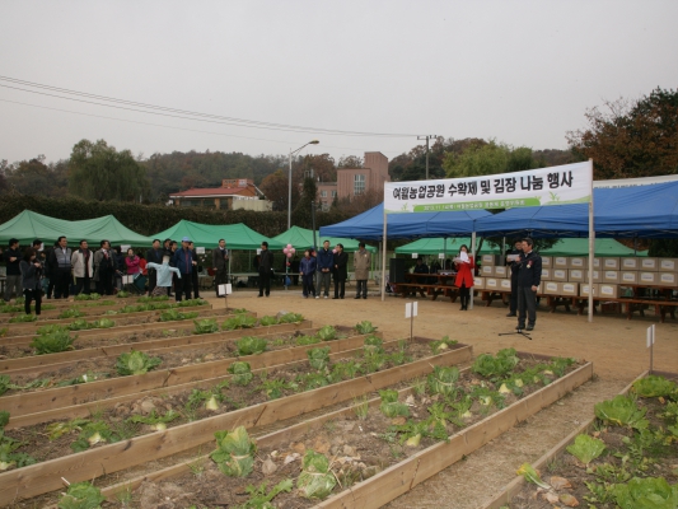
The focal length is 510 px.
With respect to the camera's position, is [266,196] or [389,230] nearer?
[389,230]

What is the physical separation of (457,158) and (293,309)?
126ft

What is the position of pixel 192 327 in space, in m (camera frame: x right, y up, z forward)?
(-2.60, -1.30, 9.02)

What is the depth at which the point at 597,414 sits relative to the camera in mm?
4413

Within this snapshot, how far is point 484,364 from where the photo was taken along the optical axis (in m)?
5.96

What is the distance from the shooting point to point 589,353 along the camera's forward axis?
8367 mm

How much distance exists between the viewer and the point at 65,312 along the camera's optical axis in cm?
941

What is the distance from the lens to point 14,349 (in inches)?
279

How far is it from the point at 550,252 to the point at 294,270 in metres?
12.1

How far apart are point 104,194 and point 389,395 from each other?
147 ft

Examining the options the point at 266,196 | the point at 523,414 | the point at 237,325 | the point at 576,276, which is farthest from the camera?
the point at 266,196

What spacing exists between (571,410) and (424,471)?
99.1 inches

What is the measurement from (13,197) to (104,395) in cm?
2025

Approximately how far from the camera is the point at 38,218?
1684 centimetres

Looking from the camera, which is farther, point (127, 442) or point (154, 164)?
point (154, 164)

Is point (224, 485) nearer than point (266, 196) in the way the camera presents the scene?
Yes

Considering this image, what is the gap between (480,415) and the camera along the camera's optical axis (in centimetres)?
463

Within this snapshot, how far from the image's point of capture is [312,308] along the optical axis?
14.2 m

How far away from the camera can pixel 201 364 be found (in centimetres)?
589

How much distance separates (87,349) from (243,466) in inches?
169

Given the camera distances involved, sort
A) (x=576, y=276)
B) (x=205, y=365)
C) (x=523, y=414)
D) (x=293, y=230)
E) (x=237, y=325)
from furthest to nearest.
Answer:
(x=293, y=230)
(x=576, y=276)
(x=237, y=325)
(x=205, y=365)
(x=523, y=414)

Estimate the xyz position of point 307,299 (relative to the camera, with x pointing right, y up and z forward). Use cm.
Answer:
(-107, -152, 1707)

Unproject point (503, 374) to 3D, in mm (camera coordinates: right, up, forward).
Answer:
(1942, -1423, 5985)
